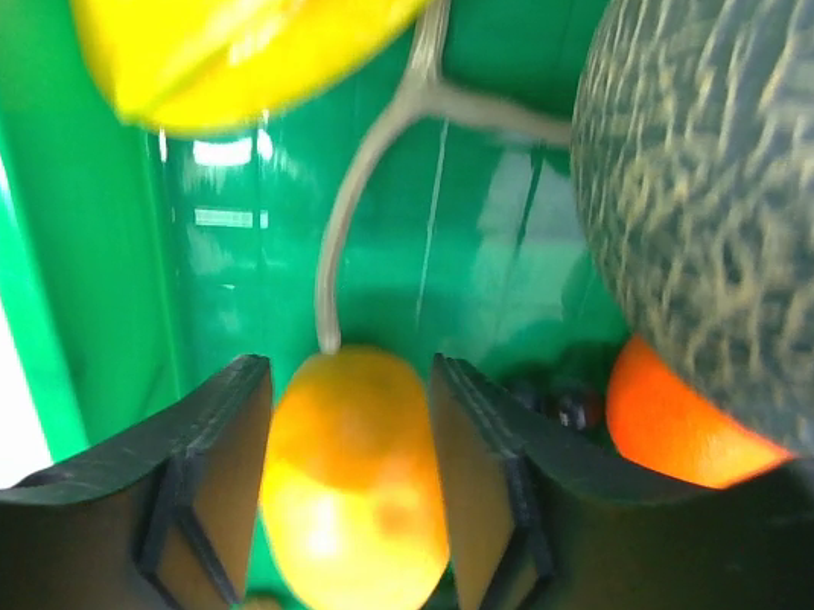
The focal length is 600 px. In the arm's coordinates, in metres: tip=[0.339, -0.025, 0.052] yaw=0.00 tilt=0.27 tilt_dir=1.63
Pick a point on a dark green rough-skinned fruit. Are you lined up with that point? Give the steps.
Dark green rough-skinned fruit: pixel (721, 181)
Spot straight below the gripper: (343, 272)
Offset right in the picture: about 0.049 m
Offset up in the picture: about 0.070 m
Picture right, in the arm's axes = (cos(yaw), sin(yaw)) = (cos(0.00), sin(0.00)) = (1.000, 0.000)
Picture up, in the arm's axes = (-sin(yaw), cos(yaw)) = (0.000, 1.000)
Move = offset right * picture right + offset up * picture up = 0.049 * (1.000, 0.000) + 0.070 * (0.000, 1.000) = (0.049, 0.070) m
Target = tip + move = (0.339, -0.025) + (0.049, 0.070) = (0.388, 0.045) m
Distance to move = sqrt(0.049^2 + 0.070^2) = 0.085 m
Lined up (within 0.02 m)? 0.085 >= 0.02, so no
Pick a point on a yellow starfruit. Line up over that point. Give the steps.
Yellow starfruit: pixel (248, 14)
Spot straight below the gripper: (343, 272)
Offset right in the picture: about -0.014 m
Offset up in the picture: about 0.081 m
Picture right, in the arm's axes = (cos(yaw), sin(yaw)) = (cos(0.00), sin(0.00)) = (1.000, 0.000)
Picture up, in the arm's axes = (-sin(yaw), cos(yaw)) = (0.000, 1.000)
Move = offset right * picture right + offset up * picture up = -0.014 * (1.000, 0.000) + 0.081 * (0.000, 1.000) = (-0.014, 0.081) m
Target = tip + move = (0.339, -0.025) + (-0.014, 0.081) = (0.325, 0.056) m
Distance to move = sqrt((-0.014)^2 + 0.081^2) = 0.082 m
Lined up before the move (within 0.02 m)? 0.082 >= 0.02, so no
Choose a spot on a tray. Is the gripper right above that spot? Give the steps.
Tray: pixel (3, 227)
Spot straight below the gripper: (343, 272)
Offset right in the picture: about -0.065 m
Offset up in the picture: about 0.043 m
Picture right, in the arm's axes = (cos(yaw), sin(yaw)) = (cos(0.00), sin(0.00)) = (1.000, 0.000)
Picture up, in the arm's axes = (-sin(yaw), cos(yaw)) = (0.000, 1.000)
Move = offset right * picture right + offset up * picture up = -0.065 * (1.000, 0.000) + 0.043 * (0.000, 1.000) = (-0.065, 0.043) m
Target = tip + move = (0.339, -0.025) + (-0.065, 0.043) = (0.274, 0.018) m
Distance to move = sqrt((-0.065)^2 + 0.043^2) = 0.078 m
Lined up (within 0.02 m)? 0.078 >= 0.02, so no
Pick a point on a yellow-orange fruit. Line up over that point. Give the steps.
Yellow-orange fruit: pixel (352, 486)
Spot straight below the gripper: (343, 272)
Offset right in the picture: about 0.004 m
Offset up in the picture: about -0.029 m
Picture right, in the arm's axes = (cos(yaw), sin(yaw)) = (cos(0.00), sin(0.00)) = (1.000, 0.000)
Picture up, in the arm's axes = (-sin(yaw), cos(yaw)) = (0.000, 1.000)
Move = offset right * picture right + offset up * picture up = 0.004 * (1.000, 0.000) + (-0.029) * (0.000, 1.000) = (0.004, -0.029) m
Target = tip + move = (0.339, -0.025) + (0.004, -0.029) = (0.343, -0.054) m
Distance to move = sqrt(0.004^2 + (-0.029)^2) = 0.029 m
Lined up before the move (within 0.02 m)? 0.029 >= 0.02, so no
